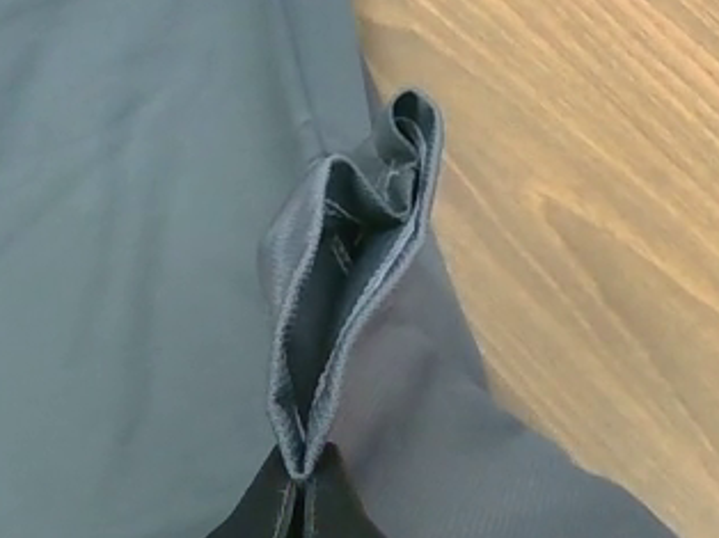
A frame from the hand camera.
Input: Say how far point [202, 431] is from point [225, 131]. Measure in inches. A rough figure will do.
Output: 5 in
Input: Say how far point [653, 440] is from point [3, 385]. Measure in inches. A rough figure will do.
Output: 10 in
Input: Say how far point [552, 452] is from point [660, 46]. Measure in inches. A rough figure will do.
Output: 7 in
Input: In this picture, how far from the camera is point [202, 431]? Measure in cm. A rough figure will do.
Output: 33 cm
